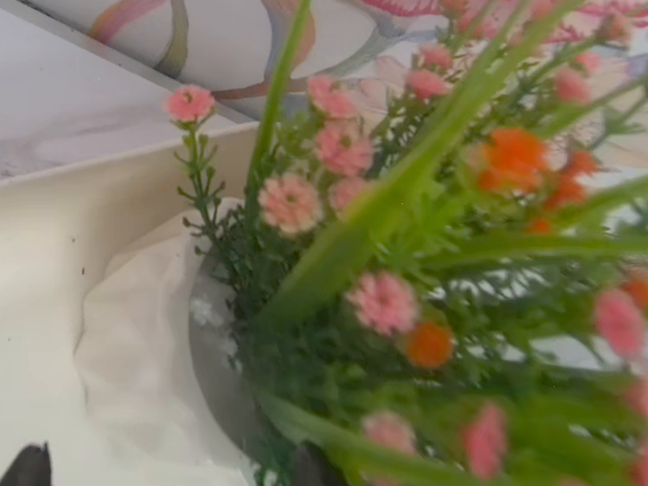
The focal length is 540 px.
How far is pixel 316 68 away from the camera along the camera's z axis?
9.65 inches

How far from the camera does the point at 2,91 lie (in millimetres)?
193

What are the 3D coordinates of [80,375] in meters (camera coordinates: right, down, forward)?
(-0.093, 0.048, 0.197)

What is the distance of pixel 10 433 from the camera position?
0.181 m

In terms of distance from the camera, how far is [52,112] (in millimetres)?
206

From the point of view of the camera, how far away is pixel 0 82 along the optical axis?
0.193 m

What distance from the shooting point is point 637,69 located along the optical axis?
223 millimetres

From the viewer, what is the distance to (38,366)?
0.622 feet

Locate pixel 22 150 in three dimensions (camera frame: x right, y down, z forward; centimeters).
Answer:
(-12.2, -3.4, 19.6)

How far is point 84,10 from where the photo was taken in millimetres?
224

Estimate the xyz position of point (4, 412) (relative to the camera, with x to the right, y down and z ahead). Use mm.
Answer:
(-114, 59, 180)

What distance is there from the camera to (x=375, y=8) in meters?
0.207
